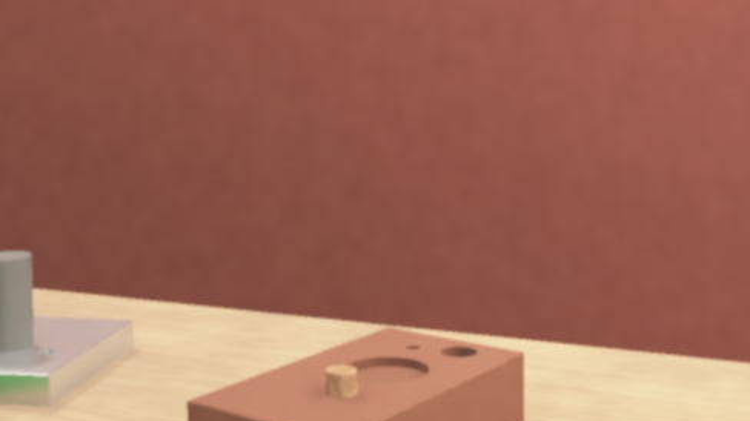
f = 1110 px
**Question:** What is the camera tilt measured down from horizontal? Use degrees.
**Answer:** 9

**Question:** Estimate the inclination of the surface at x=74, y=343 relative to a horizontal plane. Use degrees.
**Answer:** 0

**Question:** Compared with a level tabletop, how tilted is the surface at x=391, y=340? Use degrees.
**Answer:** 0

